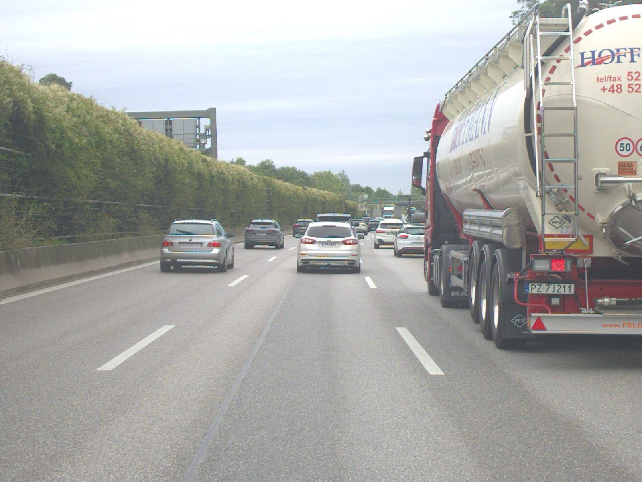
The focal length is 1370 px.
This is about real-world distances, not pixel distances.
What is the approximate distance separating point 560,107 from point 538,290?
1.77m

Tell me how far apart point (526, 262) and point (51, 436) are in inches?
269

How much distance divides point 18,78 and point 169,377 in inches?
703

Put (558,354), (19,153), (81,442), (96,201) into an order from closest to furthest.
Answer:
(81,442)
(558,354)
(19,153)
(96,201)

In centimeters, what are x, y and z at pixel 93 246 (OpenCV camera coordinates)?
(-592, 13, 3585)

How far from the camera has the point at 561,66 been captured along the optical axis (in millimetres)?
13071

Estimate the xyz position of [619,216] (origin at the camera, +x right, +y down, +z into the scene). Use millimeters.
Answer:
(2874, -234, 13193)

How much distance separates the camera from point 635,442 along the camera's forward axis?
30.9 feet

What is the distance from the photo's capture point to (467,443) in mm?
9484

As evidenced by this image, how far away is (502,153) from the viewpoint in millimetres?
16881

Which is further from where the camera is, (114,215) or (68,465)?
(114,215)

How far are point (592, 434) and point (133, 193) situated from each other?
37.1 metres

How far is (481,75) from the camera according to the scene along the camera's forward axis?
20.1m

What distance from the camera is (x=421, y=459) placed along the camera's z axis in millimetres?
8836

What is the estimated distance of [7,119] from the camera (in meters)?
27.9

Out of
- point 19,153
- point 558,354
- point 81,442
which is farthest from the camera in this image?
point 19,153

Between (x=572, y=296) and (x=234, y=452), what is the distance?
17.2 feet

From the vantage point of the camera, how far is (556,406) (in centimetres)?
1118

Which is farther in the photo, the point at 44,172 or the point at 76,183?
the point at 76,183

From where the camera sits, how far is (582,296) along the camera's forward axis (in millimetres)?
13326

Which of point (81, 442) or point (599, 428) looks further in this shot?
point (599, 428)

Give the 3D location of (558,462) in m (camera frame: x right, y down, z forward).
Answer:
(1.51, 1.40, 8.74)

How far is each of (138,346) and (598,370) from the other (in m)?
5.49
